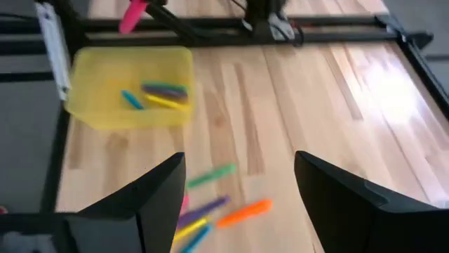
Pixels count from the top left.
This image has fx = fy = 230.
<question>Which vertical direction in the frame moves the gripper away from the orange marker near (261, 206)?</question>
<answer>up</answer>
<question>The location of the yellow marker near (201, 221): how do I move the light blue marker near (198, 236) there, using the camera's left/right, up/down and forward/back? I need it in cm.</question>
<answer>right 0.3 cm; up 1.7 cm; forward 0.9 cm</answer>
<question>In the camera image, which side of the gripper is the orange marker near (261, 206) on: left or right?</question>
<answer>right</answer>
